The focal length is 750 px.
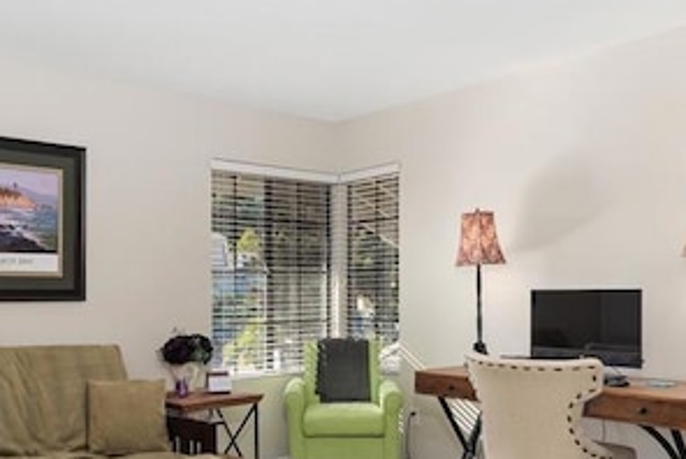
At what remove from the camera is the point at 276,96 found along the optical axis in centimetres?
467

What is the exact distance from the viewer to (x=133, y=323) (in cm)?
412

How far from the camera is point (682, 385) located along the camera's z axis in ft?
11.7

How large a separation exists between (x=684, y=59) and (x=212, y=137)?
2489 mm

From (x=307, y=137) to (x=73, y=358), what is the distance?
7.70 feet

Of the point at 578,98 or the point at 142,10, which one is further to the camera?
the point at 578,98

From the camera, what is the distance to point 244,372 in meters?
4.80

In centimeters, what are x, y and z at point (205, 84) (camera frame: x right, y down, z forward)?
(-80, -83, 435)

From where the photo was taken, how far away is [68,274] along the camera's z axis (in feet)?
12.5

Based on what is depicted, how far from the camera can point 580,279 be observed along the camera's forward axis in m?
4.14

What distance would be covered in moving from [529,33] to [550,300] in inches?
51.7

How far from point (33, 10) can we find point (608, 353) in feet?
10.1

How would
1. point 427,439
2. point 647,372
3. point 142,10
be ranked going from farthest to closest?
point 427,439
point 647,372
point 142,10

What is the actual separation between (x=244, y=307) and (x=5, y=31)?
88.6 inches

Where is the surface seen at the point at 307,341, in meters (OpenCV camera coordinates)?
(-0.26, 0.77, 5.13)

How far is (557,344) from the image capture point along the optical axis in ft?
13.2

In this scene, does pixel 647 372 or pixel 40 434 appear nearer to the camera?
pixel 40 434

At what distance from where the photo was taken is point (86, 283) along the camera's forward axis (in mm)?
3915

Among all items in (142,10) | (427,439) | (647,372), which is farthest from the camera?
(427,439)

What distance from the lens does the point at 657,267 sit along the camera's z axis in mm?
3889

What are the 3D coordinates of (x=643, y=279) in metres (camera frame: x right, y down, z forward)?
(1.42, 0.26, 3.93)

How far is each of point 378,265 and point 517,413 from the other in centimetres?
201

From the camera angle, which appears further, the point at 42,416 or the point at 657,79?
the point at 657,79
